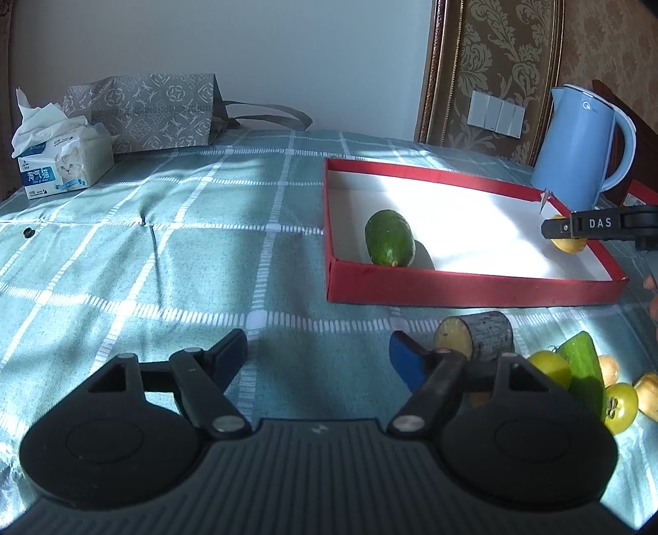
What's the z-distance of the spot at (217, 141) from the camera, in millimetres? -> I'd estimate 457 mm.
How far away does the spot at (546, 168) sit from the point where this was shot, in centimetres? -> About 43.9 cm from the camera.
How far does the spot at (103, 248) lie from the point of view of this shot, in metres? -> 0.218 m or so.
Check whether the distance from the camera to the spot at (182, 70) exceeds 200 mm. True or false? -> True
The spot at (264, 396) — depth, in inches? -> 5.4 in.
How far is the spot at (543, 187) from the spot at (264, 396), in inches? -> That's roughly 23.0 in.
